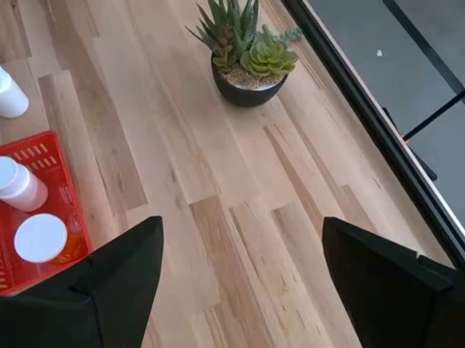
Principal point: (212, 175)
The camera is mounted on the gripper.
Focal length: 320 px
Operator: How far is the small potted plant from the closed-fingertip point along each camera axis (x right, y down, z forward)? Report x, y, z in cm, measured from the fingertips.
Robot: (3.3, -15.7, 27.5)
